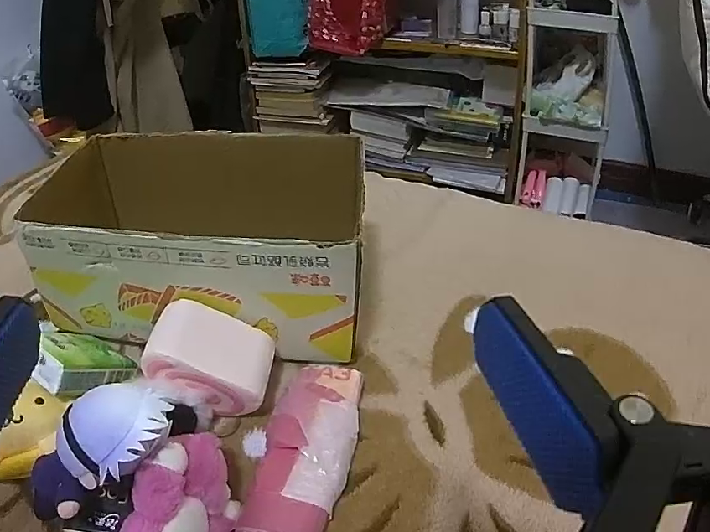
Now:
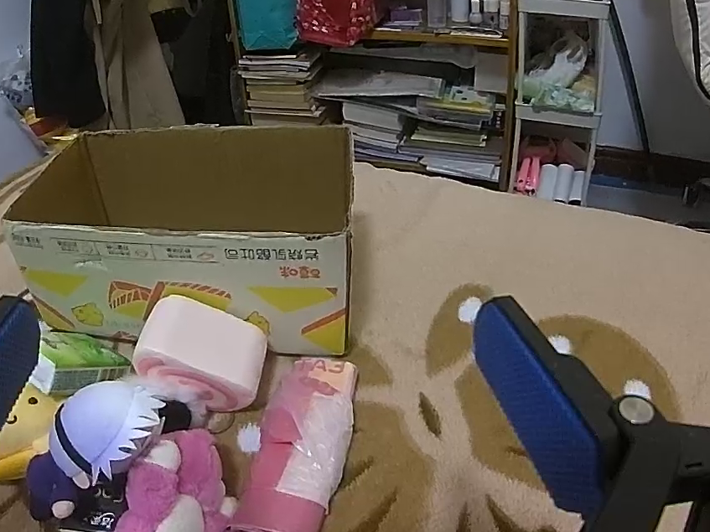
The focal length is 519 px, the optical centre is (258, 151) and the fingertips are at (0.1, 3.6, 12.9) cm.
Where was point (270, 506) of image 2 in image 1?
[274, 510]
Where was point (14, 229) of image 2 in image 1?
[25, 230]
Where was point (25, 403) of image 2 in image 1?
[31, 403]
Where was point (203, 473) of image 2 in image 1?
[209, 476]
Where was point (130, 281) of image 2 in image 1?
[140, 284]
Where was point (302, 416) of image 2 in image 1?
[308, 422]
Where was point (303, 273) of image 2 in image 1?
[314, 280]
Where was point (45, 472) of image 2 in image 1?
[51, 472]
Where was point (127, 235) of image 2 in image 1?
[139, 238]
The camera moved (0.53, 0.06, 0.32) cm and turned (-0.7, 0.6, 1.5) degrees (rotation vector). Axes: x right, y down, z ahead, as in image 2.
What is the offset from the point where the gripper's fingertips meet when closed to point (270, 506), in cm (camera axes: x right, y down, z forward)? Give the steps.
Same point in image 1: (274, 510)
Lens distortion: too large to triangulate
Estimated depth: about 23.1 cm
Right of the camera: about 0.7 cm
Down from the camera: about 19.1 cm
Offset = (right, down, depth) - fingertips = (0.7, 19.1, 23.1) - (0.1, 3.6, 12.9) = (0.6, 15.5, 10.2) cm
If I closed now, would that point be between the fingertips? no
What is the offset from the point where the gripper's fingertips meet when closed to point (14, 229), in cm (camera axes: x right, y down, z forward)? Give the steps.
Same point in image 1: (25, 230)
Lens distortion: too large to triangulate
Estimated depth: about 33.5 cm
Right of the camera: about -17.2 cm
Down from the camera: about 5.6 cm
Offset = (right, down, depth) - fingertips = (-17.2, 5.6, 33.5) - (0.1, 3.6, 12.9) = (-17.3, 2.0, 20.6) cm
If I closed now, would that point be between the fingertips? no
